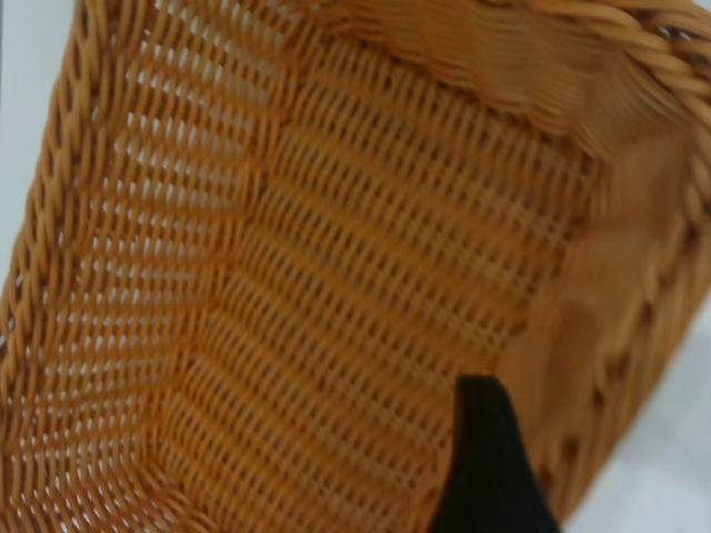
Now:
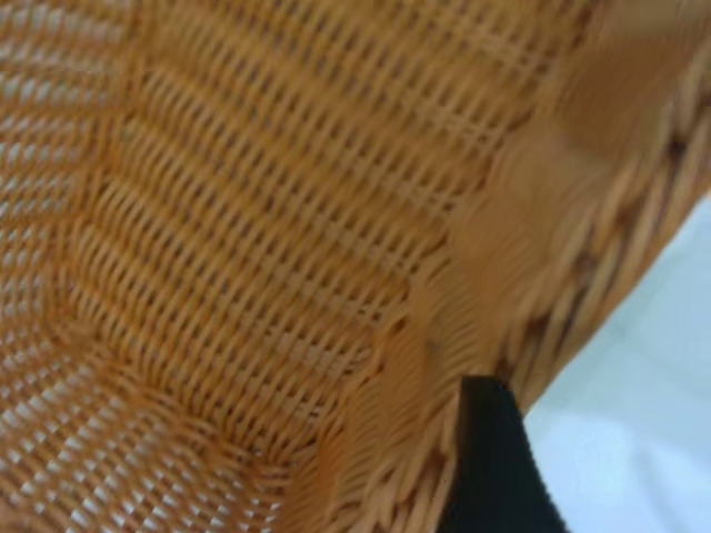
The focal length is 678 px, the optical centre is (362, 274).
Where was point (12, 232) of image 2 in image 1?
[117, 400]
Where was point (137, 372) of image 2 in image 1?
[212, 520]
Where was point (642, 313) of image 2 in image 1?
[637, 492]
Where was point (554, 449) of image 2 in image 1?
out of view
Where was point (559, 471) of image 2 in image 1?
out of view
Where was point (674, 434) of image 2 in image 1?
out of view
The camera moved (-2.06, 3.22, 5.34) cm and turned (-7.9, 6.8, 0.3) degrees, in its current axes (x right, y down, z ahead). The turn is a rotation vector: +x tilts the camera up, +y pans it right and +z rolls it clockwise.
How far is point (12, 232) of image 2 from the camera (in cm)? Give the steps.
Match in image 1: (117, 400)
Lens distortion: small
With the camera's turn undone = (117, 400) rotated by (7.9, -6.8, -0.3) degrees = (27, 311)
Shift in y = 311 - 232 = 79 px
Pixels from centre = 311 - 274 = 37 px
Depth = (focal length × move down - pixels from centre × move ahead) / shift = (678 × 3.22 - 37 × 5.34) / 79 = (2183.16 - 197.58) / 79 = 1985.58 / 79 = 25.1 cm
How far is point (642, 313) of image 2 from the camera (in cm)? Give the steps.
Match in image 1: (637, 492)
Lens distortion: small
With the camera's turn undone = (637, 492) rotated by (7.9, -6.8, -0.3) degrees = (541, 385)
Shift in x = 541 - 642 = -101 px
Pixels from centre = 541 - 362 = 179 px
Depth = (focal length × move right - pixels from centre × move ahead) / shift = (678 × (-2.06) - 179 × 5.34) / (-101) = (-1396.68 - 955.86) / (-101) = -2352.54 / (-101) = 23.3 cm
